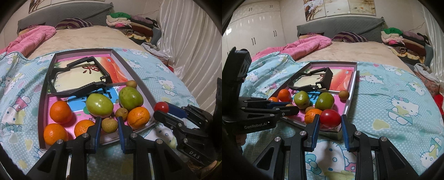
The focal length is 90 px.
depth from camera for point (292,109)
15 centimetres
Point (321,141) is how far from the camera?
14 centimetres
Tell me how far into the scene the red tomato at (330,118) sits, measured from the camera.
11 centimetres
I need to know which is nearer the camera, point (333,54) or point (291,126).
Point (291,126)
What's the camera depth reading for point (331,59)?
49 centimetres
